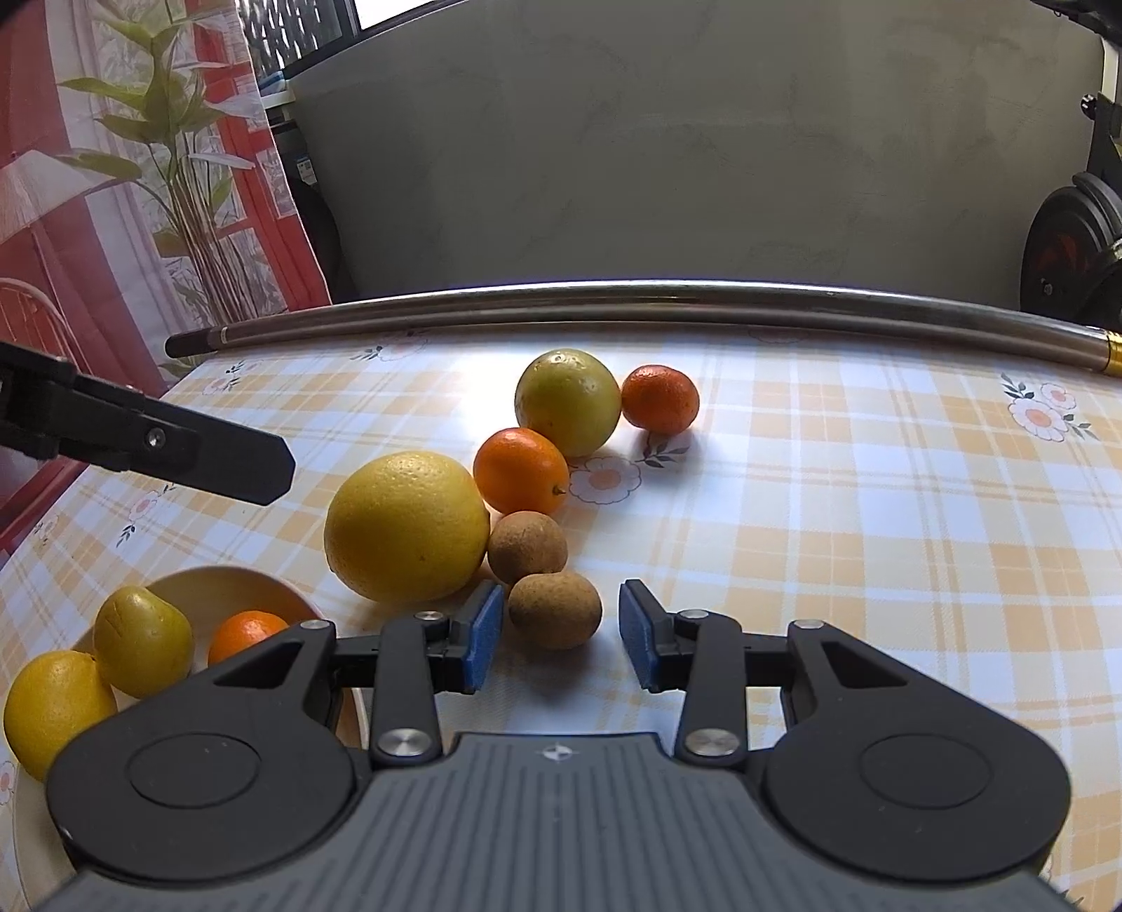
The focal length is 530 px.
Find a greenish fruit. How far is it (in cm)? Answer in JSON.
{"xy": [569, 403], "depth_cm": 21.2}
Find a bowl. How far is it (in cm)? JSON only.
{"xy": [211, 590], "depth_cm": 18.2}
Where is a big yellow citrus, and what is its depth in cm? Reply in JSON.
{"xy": [407, 527], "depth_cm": 16.0}
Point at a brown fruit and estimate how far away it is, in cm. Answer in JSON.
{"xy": [555, 609], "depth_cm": 13.7}
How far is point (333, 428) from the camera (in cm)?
30.7
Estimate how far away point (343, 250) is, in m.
1.57
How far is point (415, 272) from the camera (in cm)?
154.7
